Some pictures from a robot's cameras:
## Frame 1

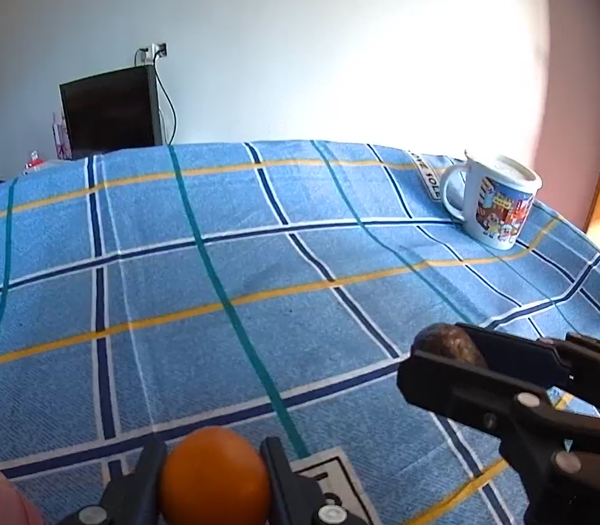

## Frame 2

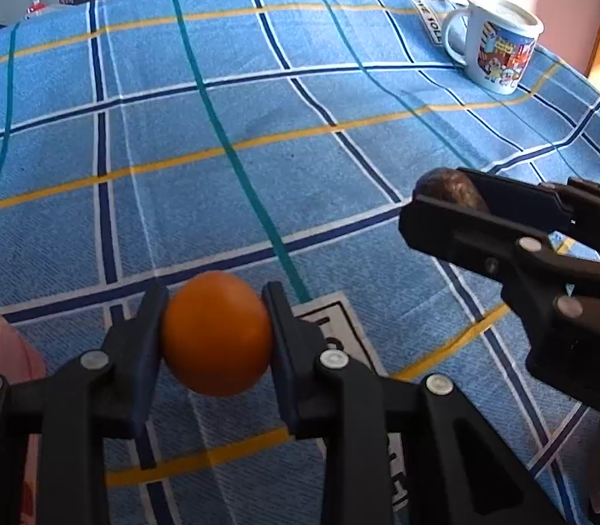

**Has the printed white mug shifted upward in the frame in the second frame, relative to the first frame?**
Yes

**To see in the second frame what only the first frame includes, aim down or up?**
Up

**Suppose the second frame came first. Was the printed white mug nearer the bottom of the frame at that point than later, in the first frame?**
No

